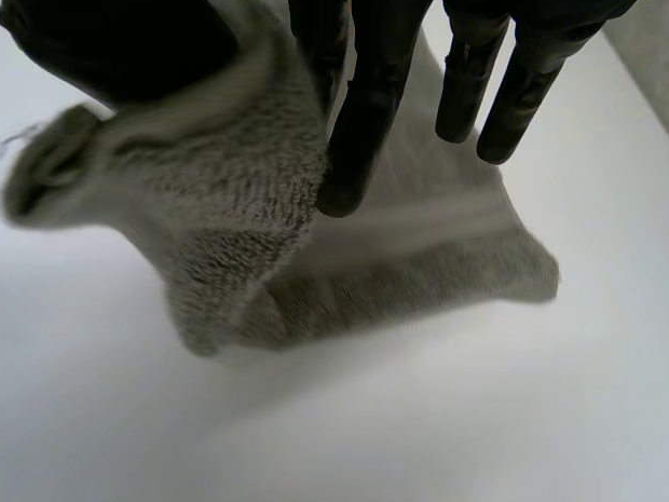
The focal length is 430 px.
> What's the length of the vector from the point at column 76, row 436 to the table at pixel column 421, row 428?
Roughly 17.7 centimetres.
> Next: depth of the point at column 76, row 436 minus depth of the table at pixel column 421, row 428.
Roughly -5.0 centimetres.
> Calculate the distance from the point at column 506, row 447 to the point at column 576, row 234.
Roughly 21.6 centimetres.
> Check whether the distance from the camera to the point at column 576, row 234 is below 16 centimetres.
No.
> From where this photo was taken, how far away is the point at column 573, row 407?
Roughly 29.2 centimetres.
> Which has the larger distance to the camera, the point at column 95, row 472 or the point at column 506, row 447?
The point at column 506, row 447.
